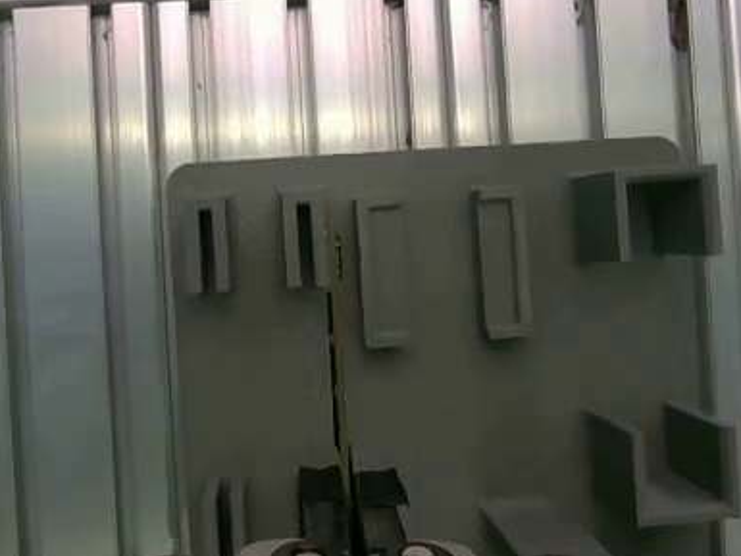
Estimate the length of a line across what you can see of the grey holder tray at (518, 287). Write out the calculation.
Real size ≈ 21.0 cm
Edges: (179, 393), (700, 368)
Size in the image = √((700 - 179)² + (393 - 368)²) = 522 px
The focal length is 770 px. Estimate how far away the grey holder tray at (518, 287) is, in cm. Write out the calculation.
Distance from the camera = focal length × real size / size in the image = 770 × 21.0 / 522 = 31.0 cm
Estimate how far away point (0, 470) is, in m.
0.303
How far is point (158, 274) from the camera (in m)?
0.308
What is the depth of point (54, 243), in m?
0.306
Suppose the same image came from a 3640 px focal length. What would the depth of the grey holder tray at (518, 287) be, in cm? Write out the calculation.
Distance from the camera = focal length × real size / size in the image = 3640 × 21.0 / 522 = 146.4 cm
